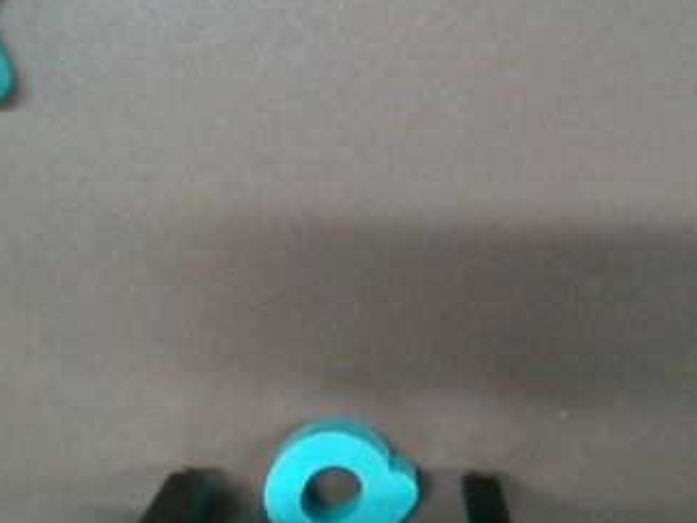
**I'd like the distance from the camera to the point at (305,264). I need it in mm.**
153

**Give me the range from the camera to the point at (406,502). I need it in mm.**
153

**Report the depth value at the point at (117,353). I need it in mm.**
158

**Can you tell how far the point at (480,3) is from the camera? I need it in mm.**
142

**how far away is the point at (549,312) from the camera in this shot
I need it in mm.**
152

**Please tell me the depth of the point at (544,521) as seen from the camera. I need it in mm.**
160

**I'd like the distance from the camera to the point at (434,9). I need it in mm.**
143

**What's the straight distance from the point at (406,502) over to the point at (305,264)? I need it in mm.**
47

